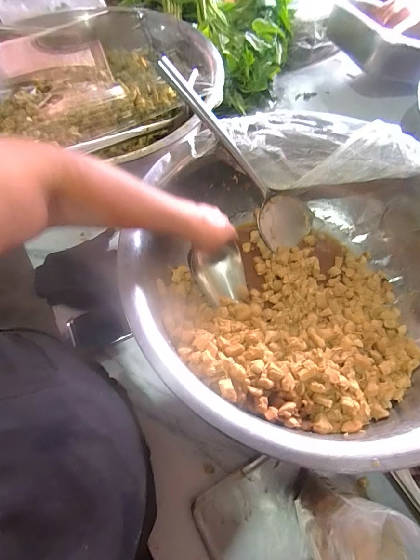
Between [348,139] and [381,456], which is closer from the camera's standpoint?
[381,456]

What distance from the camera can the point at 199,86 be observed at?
2.135 feet

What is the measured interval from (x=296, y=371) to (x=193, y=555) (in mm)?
283

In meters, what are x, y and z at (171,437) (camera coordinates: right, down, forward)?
(-0.060, 0.245, 0.492)

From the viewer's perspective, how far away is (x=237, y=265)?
0.563 m

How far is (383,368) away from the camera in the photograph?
46.1cm

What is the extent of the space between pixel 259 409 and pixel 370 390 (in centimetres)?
16.6

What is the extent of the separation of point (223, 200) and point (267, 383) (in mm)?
373

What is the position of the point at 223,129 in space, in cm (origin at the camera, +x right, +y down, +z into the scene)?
(2.3, -26.5, 55.9)

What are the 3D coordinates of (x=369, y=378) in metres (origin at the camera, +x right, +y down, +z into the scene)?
(0.226, 0.140, 0.450)

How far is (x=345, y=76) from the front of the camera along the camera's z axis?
99.8 cm

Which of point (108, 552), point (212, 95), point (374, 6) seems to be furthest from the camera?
point (374, 6)

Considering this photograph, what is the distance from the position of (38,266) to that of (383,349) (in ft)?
2.098

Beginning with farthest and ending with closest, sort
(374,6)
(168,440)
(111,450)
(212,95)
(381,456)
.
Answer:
(374,6)
(212,95)
(168,440)
(381,456)
(111,450)

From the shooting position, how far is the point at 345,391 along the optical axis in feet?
1.376

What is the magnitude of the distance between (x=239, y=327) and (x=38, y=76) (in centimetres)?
78.4

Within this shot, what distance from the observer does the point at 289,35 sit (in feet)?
2.943

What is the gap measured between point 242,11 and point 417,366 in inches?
37.64

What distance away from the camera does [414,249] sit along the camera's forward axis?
0.575m

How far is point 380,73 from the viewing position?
2.664 feet

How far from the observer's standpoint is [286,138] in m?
0.564

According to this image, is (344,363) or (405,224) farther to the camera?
(405,224)

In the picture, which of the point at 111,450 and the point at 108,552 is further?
the point at 111,450
